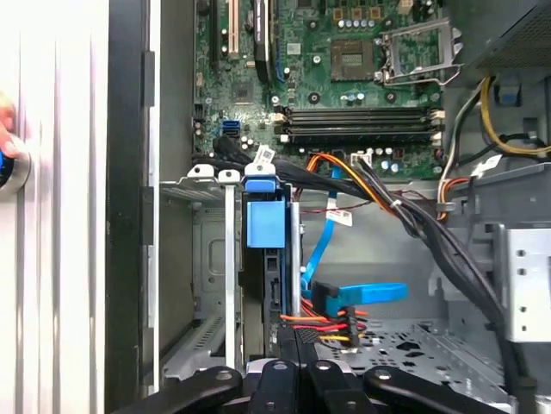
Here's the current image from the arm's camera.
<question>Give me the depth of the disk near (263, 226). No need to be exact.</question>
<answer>19 cm</answer>
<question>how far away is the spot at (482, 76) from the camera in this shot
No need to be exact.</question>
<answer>32 cm</answer>
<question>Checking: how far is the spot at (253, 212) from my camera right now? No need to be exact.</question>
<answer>19 cm</answer>
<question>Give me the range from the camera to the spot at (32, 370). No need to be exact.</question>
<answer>36 cm</answer>
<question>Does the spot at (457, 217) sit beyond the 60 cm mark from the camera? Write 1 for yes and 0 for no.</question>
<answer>0</answer>
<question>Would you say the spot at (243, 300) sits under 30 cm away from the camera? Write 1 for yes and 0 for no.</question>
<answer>1</answer>
